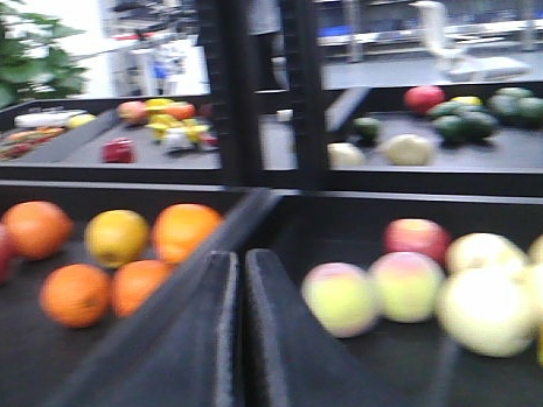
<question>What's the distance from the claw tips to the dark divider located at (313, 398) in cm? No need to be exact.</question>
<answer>5</answer>
